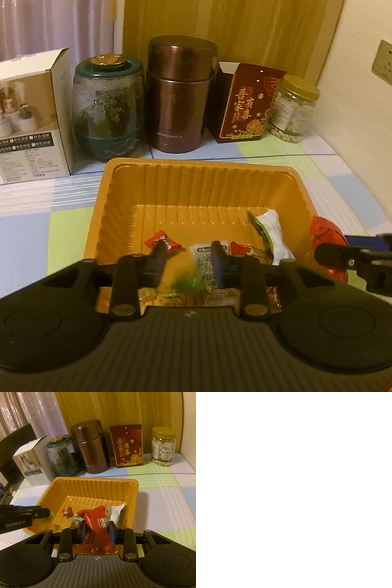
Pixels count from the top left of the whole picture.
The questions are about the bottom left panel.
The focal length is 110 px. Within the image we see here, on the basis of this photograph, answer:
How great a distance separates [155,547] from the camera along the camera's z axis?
59 mm

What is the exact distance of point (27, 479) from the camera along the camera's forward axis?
45.9cm

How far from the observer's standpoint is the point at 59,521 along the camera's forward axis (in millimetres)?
323

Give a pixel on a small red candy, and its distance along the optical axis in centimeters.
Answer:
(67, 511), 32.4 centimeters

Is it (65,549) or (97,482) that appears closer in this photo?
(65,549)

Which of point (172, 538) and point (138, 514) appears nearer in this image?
point (172, 538)

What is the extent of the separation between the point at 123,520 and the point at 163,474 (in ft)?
0.801

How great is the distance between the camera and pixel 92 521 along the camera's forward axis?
0.131 metres

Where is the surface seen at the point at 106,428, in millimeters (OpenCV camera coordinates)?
(32, -247, 404)

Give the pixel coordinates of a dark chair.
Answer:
(13,444)

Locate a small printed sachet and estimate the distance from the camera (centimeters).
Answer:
(76, 521), 28.4 centimeters

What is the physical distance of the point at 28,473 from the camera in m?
0.429

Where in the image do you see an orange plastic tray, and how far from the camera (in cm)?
[95,479], 31.8 cm

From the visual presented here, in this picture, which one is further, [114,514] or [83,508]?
[83,508]

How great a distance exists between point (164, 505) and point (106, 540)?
234 millimetres

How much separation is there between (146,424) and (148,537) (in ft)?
1.493

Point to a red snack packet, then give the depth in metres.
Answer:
(98, 527), 0.128 metres

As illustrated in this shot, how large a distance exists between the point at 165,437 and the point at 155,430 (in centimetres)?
4.5

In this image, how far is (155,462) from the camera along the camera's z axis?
404 millimetres

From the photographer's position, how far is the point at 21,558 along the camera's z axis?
1.73 inches

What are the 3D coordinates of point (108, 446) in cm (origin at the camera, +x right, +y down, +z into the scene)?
(4.6, -18.7, 45.7)

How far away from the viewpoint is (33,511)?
0.171 metres
